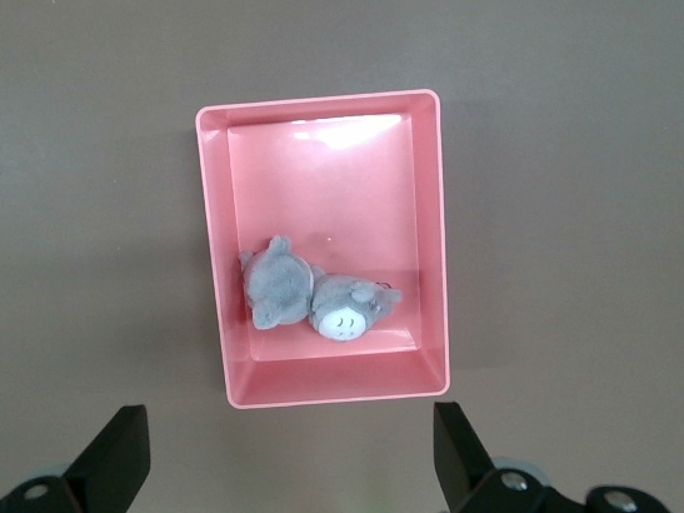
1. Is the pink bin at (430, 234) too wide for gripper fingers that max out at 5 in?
Yes.
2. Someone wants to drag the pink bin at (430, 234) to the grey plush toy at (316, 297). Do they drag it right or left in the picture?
Left.
